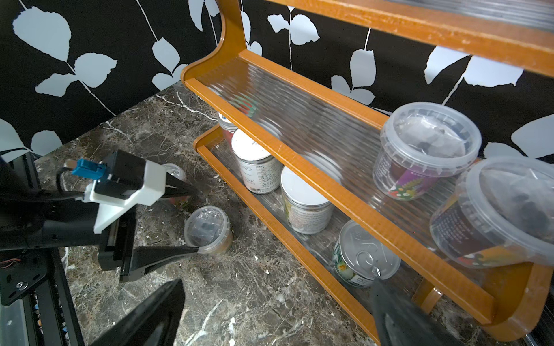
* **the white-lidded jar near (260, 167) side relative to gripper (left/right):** left
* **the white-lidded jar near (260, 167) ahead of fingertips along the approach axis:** 0.227 m
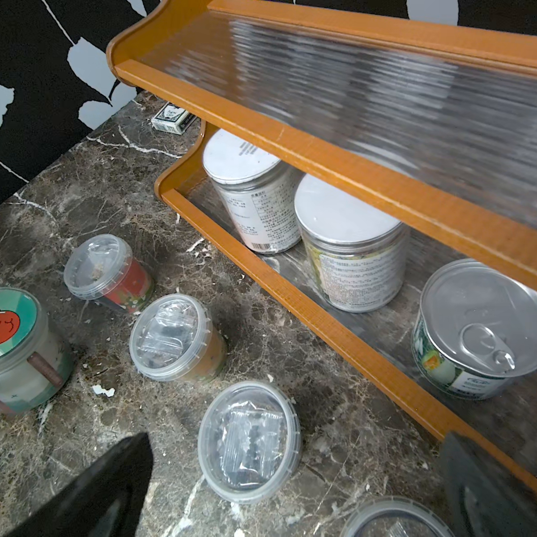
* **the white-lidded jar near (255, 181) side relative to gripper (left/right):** left
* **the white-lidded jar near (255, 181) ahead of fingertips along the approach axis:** 0.187 m
